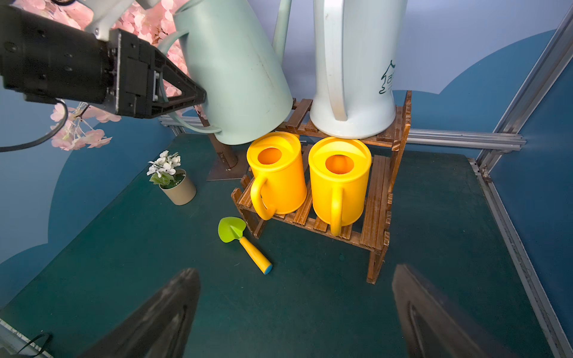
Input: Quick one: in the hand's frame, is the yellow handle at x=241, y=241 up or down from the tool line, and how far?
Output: Down 29.2 cm.
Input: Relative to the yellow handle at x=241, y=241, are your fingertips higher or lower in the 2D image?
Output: Lower.
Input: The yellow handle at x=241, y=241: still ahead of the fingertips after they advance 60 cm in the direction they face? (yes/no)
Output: No.
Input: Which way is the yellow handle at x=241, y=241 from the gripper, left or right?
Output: Left.
